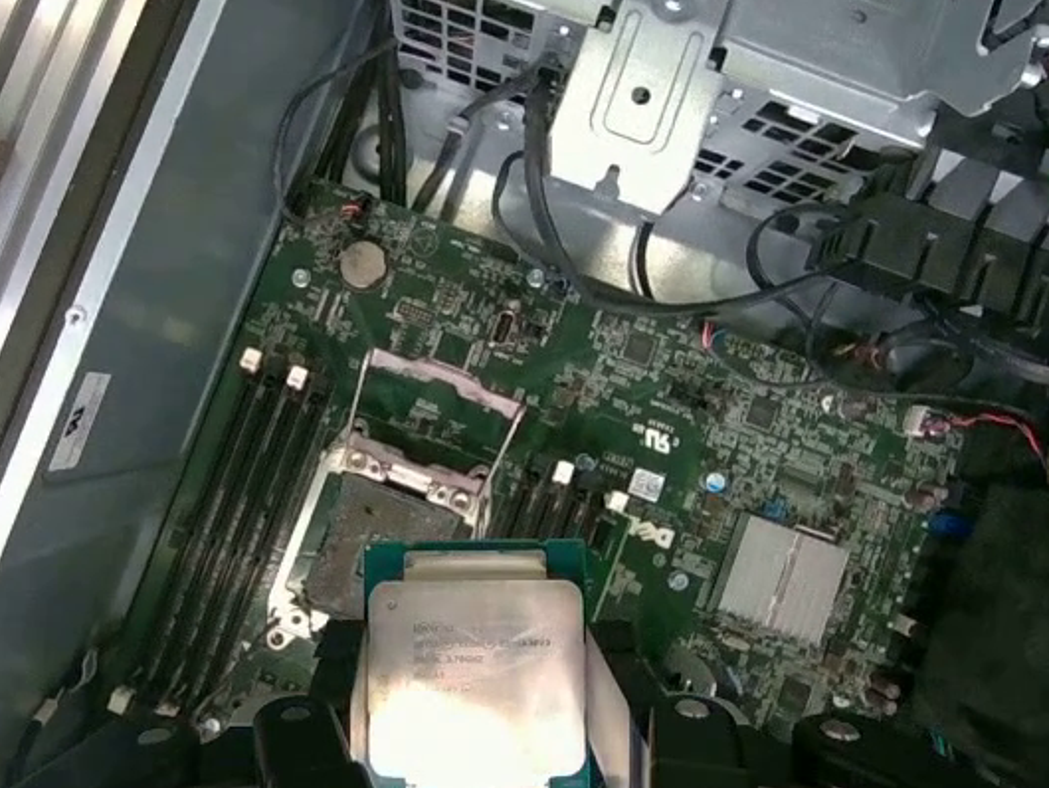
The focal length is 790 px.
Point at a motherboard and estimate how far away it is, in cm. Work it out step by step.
Location: (422, 391)
Edge pixels: (201, 429), (897, 686)
Apparent span = sqrt((897 - 201)**2 + (686 - 429)**2) = 742 px
Actual span ~ 30.9 cm
Depth = focal length * actual span / apparent span = 790 * 30.9 / 742 = 32.9 cm
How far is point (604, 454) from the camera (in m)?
0.33
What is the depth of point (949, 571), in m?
0.31
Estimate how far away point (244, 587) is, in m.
0.33
